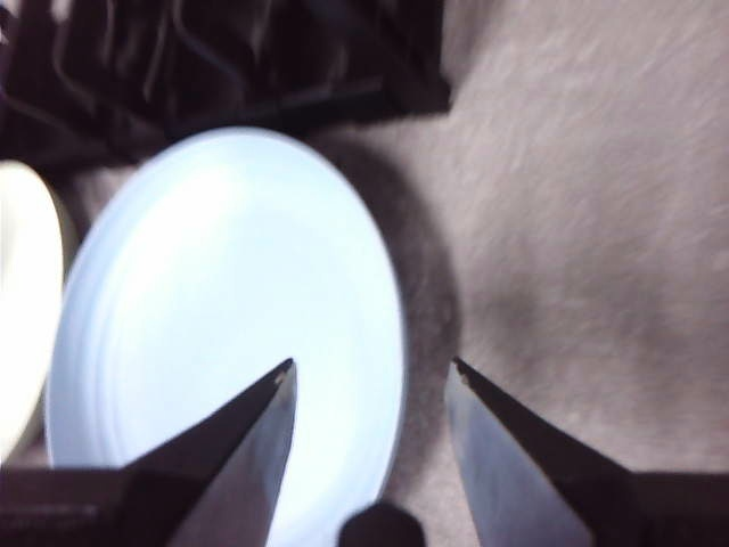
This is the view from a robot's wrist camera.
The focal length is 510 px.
the blue plate at (218, 331) left-right offset = 74 millimetres to the left
